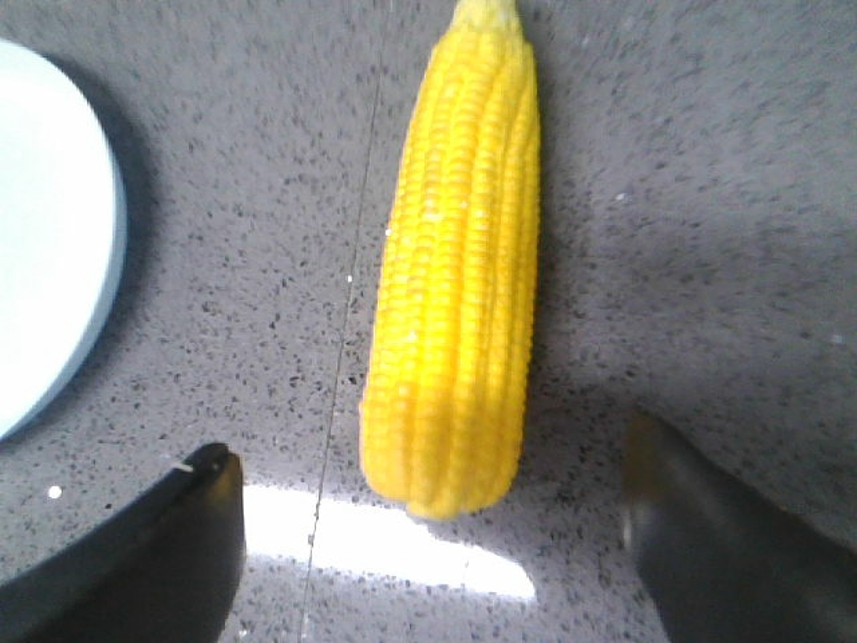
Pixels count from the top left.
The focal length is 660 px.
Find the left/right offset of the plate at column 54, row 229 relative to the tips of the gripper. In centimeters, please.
15.6 centimeters to the left

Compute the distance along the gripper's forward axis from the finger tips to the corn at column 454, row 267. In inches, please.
Roughly 3.4 inches

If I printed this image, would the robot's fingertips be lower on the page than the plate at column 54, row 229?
Yes

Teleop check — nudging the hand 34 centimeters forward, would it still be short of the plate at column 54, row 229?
No

